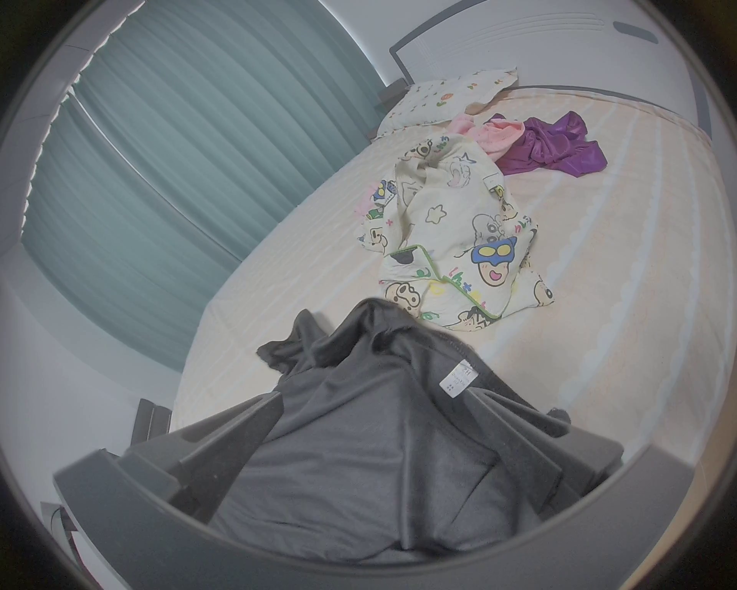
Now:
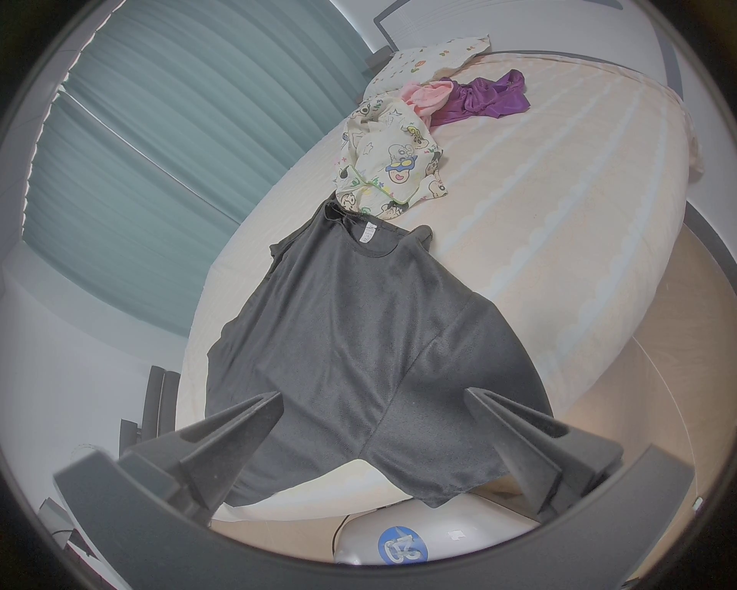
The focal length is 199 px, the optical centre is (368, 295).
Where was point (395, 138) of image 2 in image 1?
[480, 203]
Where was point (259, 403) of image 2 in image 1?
on the gripper
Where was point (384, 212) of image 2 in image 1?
[462, 322]
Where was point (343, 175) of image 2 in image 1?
[404, 259]
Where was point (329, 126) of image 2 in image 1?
[339, 163]
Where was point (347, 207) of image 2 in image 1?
[403, 309]
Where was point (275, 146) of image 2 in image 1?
[283, 180]
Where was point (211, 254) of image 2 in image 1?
[209, 289]
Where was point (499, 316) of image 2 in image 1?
out of view
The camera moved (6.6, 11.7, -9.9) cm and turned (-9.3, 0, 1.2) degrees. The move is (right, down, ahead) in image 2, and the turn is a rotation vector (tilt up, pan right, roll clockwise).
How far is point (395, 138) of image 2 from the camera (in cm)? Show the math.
Match in image 1: (480, 203)
Lens distortion: too large to triangulate
Depth ~ 25.0 cm
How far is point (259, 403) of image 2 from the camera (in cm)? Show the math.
Match in image 1: it moves with the camera, so can't triangulate
Depth ~ 7.3 cm
